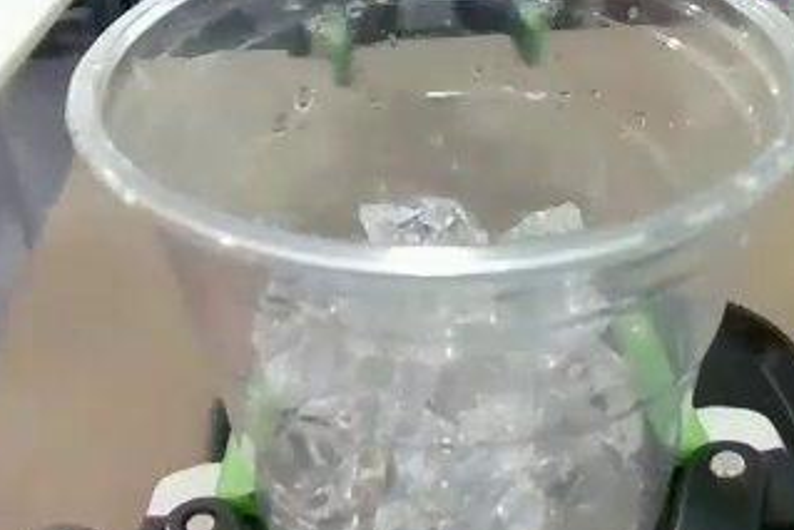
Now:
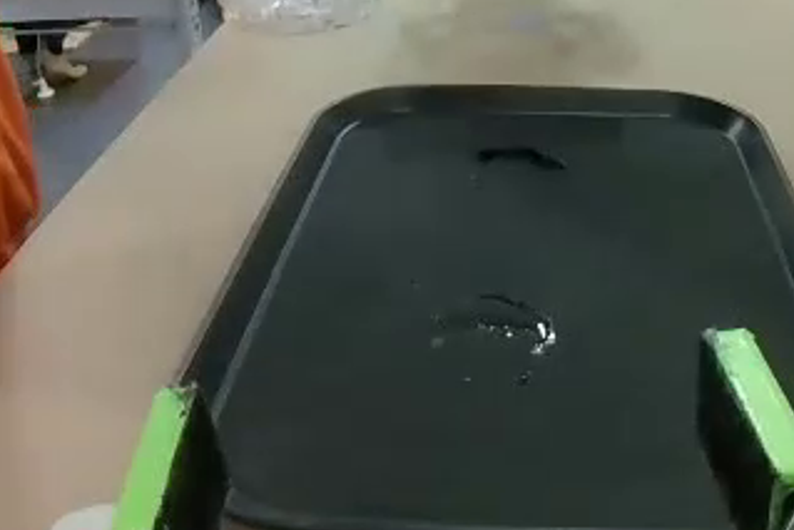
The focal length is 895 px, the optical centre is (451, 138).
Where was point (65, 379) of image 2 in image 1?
out of view
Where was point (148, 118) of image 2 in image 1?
out of view
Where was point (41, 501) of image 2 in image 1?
out of view
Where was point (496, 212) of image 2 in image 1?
out of view
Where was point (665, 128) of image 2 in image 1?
hidden
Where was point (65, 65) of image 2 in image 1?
out of view
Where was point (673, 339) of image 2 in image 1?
out of view
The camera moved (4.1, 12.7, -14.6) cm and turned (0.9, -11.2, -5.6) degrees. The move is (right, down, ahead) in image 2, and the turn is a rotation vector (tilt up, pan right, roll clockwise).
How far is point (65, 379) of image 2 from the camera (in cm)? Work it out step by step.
In image 1: out of view, so can't triangulate
Depth by eye ≈ 34.1 cm
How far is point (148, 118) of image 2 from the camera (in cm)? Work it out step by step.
In image 1: out of view, so can't triangulate
Depth by eye ≈ 56.7 cm
